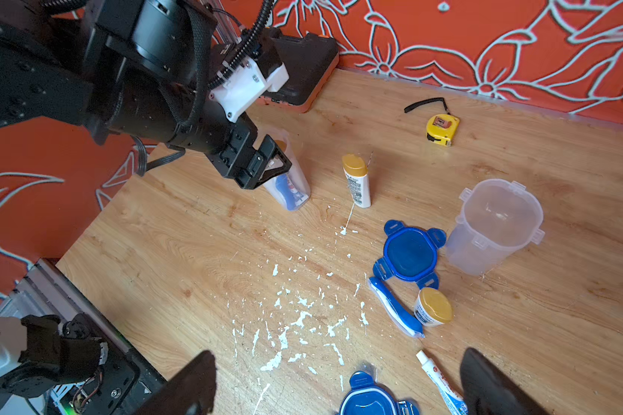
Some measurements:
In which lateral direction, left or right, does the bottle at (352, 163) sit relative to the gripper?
right
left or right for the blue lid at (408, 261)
right
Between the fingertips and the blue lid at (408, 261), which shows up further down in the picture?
the fingertips
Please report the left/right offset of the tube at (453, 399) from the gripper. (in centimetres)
right by 14.4 cm
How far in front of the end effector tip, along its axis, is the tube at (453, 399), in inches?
5.2 in
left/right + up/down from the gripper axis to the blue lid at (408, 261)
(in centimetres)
right by 11.0 cm, down by 15.4 cm
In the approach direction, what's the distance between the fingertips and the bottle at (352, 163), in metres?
0.306 m
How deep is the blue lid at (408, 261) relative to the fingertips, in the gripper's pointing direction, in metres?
0.279 m
